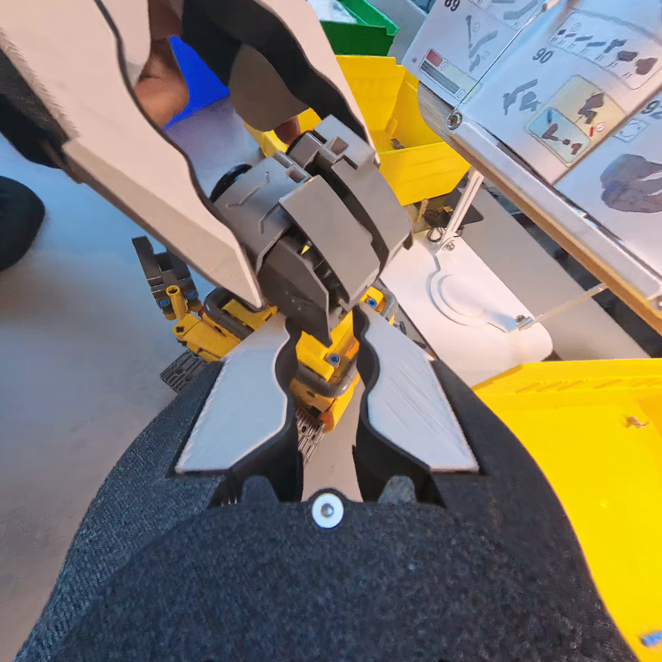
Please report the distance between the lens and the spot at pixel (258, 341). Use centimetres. 10 centimetres.
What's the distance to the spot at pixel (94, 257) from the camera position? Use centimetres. 28 centimetres.
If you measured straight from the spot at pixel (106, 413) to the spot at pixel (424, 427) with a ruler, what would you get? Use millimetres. 249 millimetres.
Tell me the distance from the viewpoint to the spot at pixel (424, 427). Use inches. 3 inches.
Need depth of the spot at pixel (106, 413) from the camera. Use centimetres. 22 centimetres.
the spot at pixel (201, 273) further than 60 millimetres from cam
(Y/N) Y.
